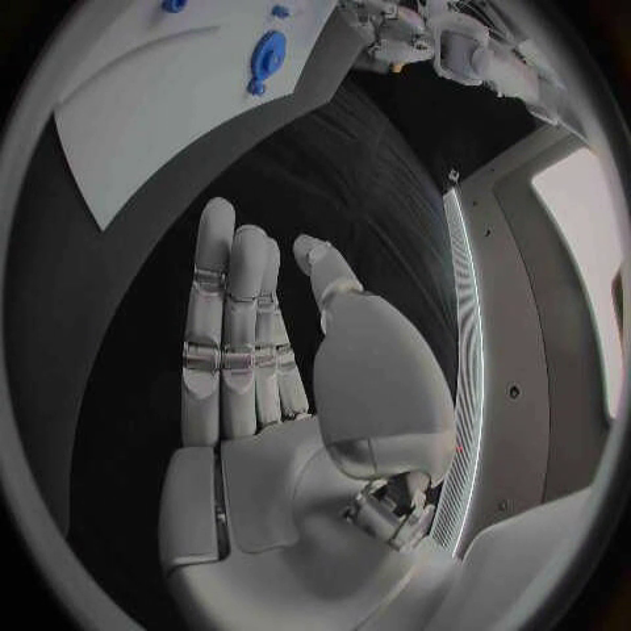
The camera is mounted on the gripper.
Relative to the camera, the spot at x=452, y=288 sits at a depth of 124.3 centimeters.
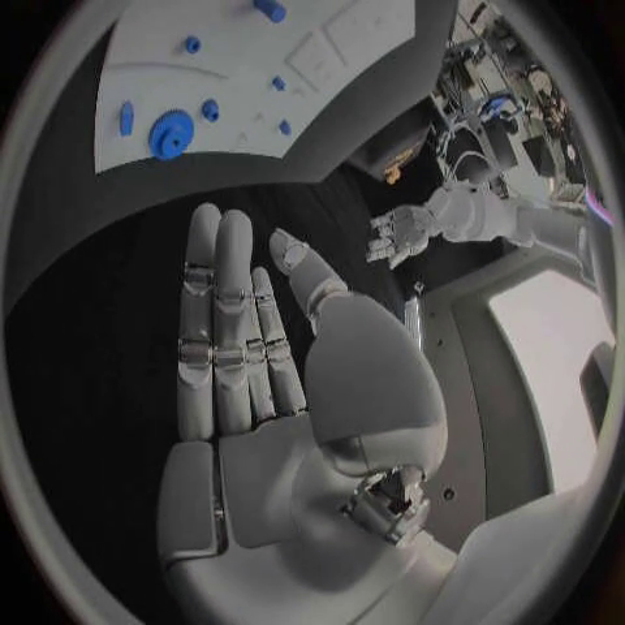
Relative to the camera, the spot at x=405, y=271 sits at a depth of 257.3 centimeters.
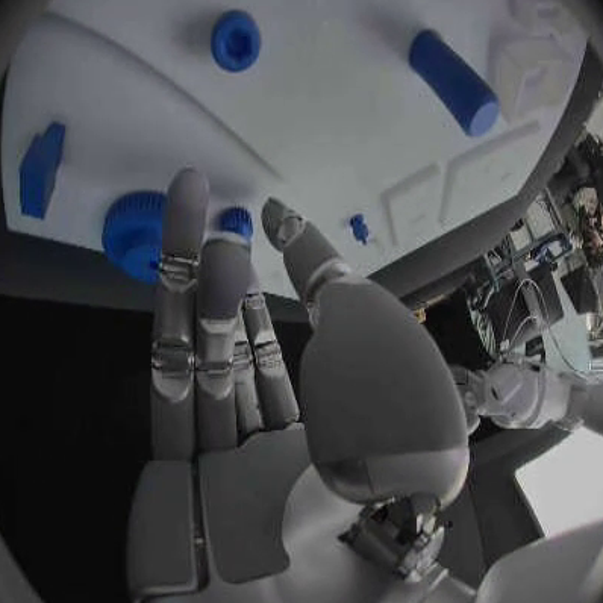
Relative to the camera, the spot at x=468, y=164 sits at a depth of 13.0 centimeters.
